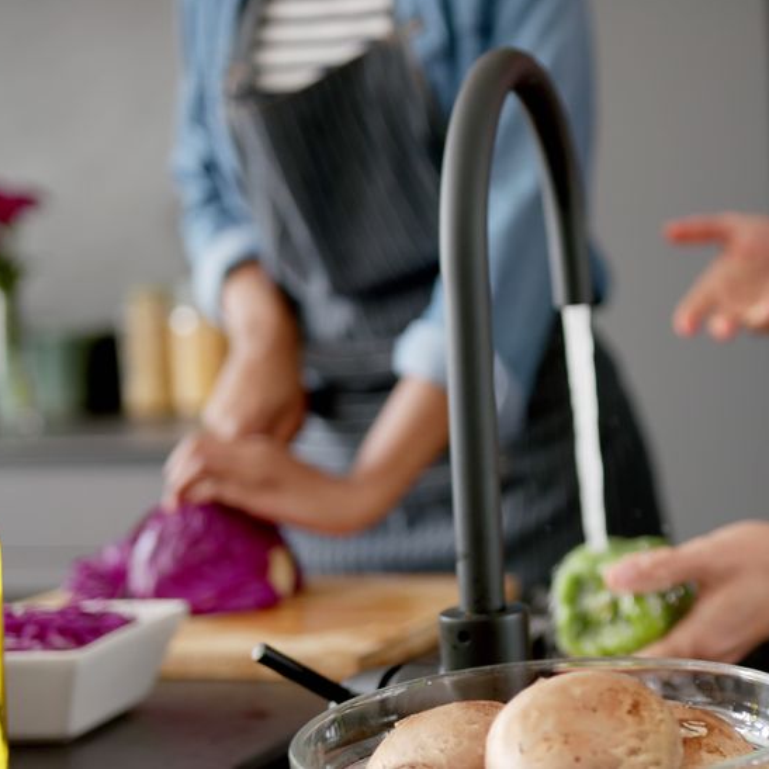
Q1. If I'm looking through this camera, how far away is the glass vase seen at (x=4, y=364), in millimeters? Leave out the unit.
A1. 3065

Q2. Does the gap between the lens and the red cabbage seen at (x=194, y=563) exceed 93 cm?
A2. yes

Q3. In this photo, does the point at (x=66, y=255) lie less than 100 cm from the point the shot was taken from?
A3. no

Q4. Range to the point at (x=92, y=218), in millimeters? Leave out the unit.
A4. 3246

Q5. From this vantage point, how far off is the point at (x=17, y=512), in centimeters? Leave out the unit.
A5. 283.8

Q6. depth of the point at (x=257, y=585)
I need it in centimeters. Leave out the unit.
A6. 154.5

